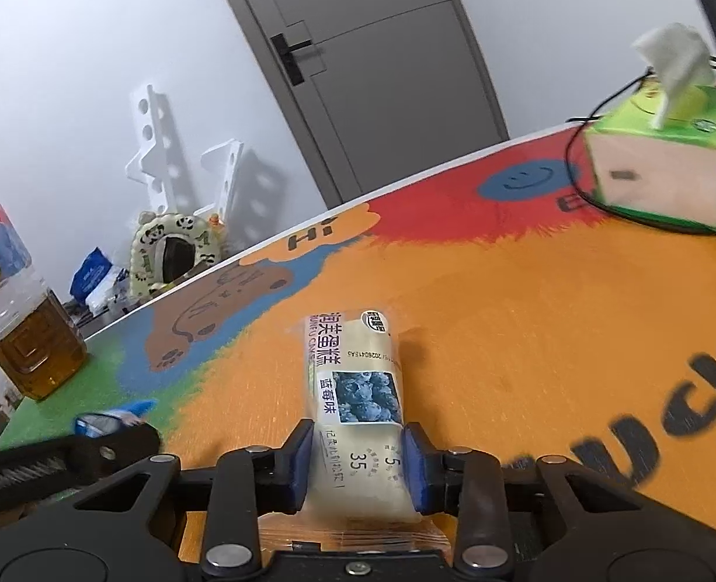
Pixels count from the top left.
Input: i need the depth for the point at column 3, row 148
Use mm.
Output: 1521 mm
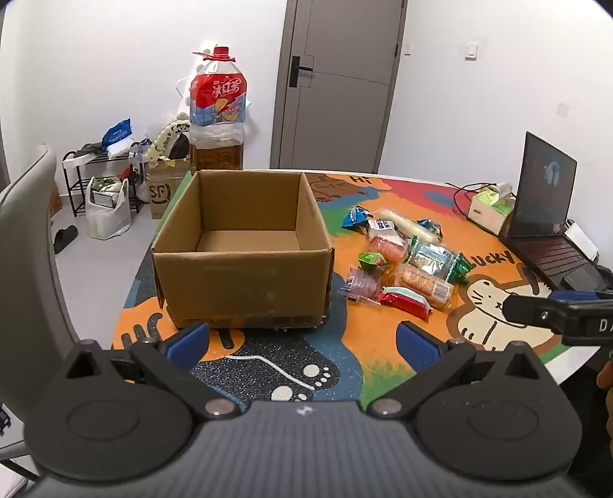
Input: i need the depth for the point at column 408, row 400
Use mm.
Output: 61 mm
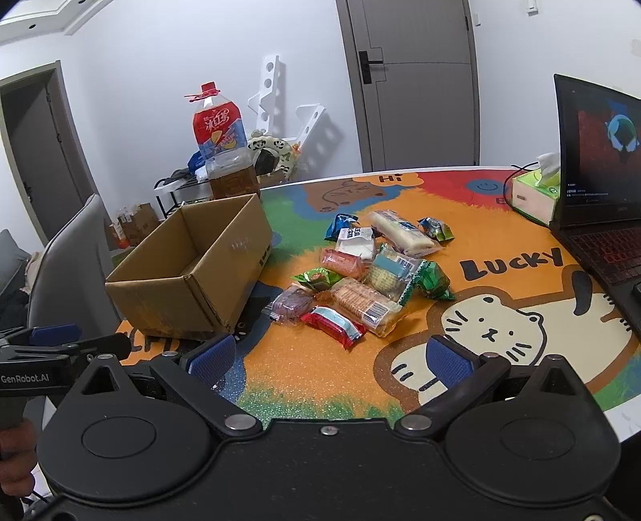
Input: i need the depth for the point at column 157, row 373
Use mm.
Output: 73 mm
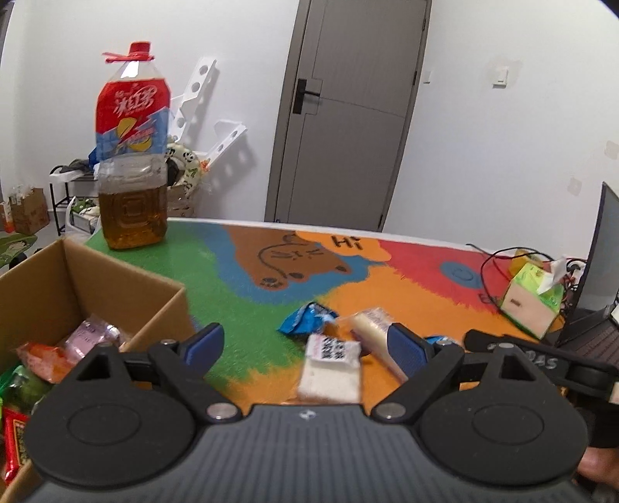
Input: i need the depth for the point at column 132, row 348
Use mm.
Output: 116 mm
